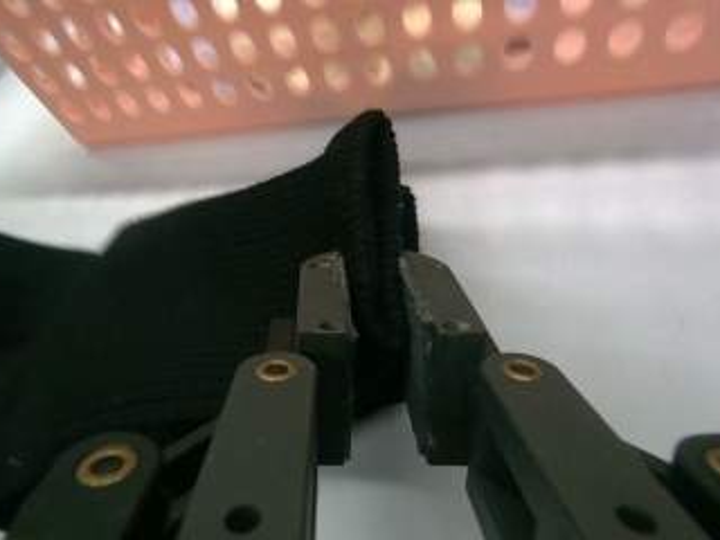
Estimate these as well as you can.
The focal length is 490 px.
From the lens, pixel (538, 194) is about 0.150 meters away.
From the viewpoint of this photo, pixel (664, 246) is 0.131 meters away.
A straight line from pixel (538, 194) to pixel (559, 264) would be 0.026 meters long.
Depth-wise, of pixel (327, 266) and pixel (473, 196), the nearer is pixel (327, 266).
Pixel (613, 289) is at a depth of 0.127 meters.
